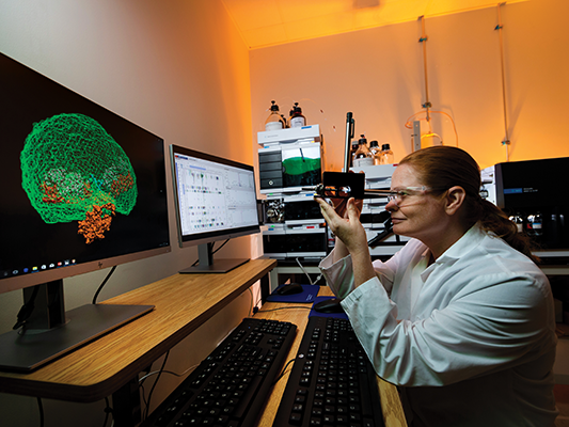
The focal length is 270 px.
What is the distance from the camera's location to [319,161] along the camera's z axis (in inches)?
63.6

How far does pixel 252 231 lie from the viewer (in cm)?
123

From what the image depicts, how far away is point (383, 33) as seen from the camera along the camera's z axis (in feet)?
7.49

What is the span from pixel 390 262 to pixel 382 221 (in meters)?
0.57

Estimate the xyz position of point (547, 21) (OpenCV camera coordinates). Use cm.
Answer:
(203, -148, 204)

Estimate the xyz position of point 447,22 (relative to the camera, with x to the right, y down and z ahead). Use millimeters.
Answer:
(1344, -1565, 2187)

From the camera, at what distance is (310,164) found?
1629 millimetres

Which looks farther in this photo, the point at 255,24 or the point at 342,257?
the point at 255,24

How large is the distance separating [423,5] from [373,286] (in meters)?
2.49

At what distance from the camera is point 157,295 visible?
72 centimetres

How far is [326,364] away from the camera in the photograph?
60cm

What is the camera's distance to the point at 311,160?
1628 mm

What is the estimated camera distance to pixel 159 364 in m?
1.05

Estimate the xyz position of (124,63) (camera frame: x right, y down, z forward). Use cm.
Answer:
(-61, -58, 105)

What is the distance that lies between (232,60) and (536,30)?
2388 mm

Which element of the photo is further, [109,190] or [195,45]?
[195,45]

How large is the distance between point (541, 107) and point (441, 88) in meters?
0.74

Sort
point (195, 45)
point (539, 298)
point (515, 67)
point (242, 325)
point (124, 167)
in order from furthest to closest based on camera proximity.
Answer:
point (515, 67)
point (195, 45)
point (242, 325)
point (124, 167)
point (539, 298)

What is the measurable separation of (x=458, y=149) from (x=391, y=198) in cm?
21

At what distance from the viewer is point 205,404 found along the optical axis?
470mm

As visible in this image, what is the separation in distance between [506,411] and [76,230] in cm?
95

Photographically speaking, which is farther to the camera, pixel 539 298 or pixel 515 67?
pixel 515 67

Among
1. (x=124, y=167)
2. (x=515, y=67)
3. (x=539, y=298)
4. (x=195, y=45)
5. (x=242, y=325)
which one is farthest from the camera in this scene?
(x=515, y=67)
